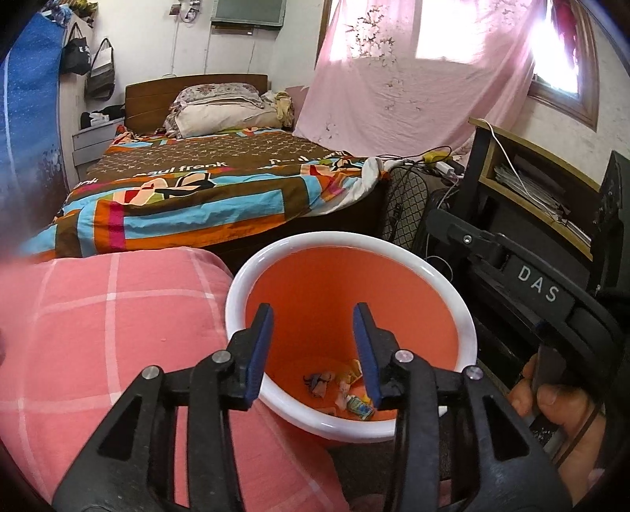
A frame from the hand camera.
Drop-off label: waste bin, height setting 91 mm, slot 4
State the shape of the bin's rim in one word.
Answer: Round
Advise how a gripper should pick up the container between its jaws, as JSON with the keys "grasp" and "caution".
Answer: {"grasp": "pinch the rim with one jaw inside and one outside", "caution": "keep it upright so the contents don't spill"}
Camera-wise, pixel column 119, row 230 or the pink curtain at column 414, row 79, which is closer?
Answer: Looking at pixel column 119, row 230 and the pink curtain at column 414, row 79, the camera sits closer to pixel column 119, row 230.
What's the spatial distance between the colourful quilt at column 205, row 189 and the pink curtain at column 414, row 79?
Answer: The real-world distance between the colourful quilt at column 205, row 189 and the pink curtain at column 414, row 79 is approximately 103.3 cm.
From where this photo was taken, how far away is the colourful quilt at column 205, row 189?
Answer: The camera sees the colourful quilt at column 205, row 189 at a depth of 52.9 cm.
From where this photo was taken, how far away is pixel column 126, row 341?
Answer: Pixel column 126, row 341 is at a depth of 13.7 cm.
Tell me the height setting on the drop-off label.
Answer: 91 mm
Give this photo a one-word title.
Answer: Bedroom
